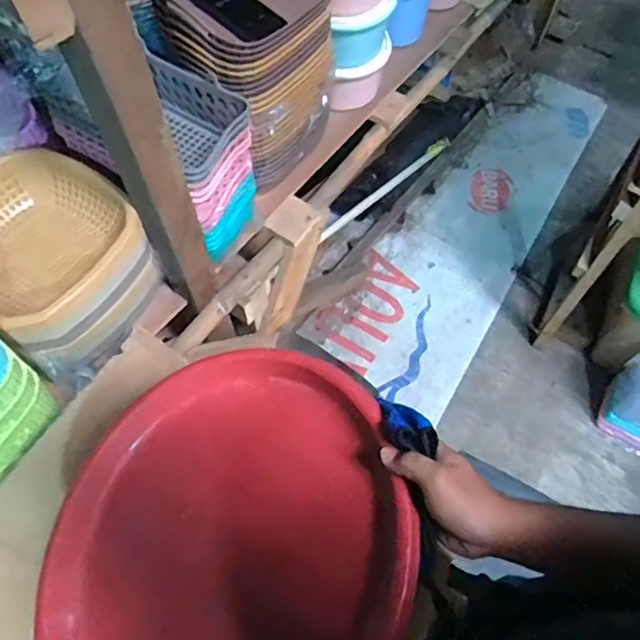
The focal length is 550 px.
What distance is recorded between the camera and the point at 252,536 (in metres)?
0.556

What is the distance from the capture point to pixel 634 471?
1.369m

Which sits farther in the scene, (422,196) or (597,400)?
(422,196)

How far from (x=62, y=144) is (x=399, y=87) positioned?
27.64 inches

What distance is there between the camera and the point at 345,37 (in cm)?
92.7

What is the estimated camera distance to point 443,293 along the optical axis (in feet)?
5.257

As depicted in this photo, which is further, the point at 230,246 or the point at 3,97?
the point at 230,246

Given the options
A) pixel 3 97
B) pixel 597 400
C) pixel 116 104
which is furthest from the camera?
pixel 597 400

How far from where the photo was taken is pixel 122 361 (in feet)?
2.786

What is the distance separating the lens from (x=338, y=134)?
1.081m

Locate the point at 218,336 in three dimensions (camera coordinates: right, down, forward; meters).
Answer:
(-0.196, 0.029, 1.117)

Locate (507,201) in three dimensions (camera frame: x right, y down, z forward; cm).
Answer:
(61.4, -38.8, 175.0)

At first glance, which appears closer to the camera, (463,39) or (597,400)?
(463,39)

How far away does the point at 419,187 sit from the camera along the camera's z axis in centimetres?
174.2

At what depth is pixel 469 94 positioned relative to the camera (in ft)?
6.219

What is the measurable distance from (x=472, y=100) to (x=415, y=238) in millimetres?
614

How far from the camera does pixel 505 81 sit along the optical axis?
1932mm

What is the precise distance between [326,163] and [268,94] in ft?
0.853

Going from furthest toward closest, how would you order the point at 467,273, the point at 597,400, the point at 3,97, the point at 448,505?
the point at 467,273
the point at 597,400
the point at 3,97
the point at 448,505

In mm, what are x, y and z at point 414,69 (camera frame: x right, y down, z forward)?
(218, -579, 1227)

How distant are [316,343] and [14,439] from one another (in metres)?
0.868

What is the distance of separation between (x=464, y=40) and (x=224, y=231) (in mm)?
801

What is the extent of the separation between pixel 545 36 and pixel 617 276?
1.270 m
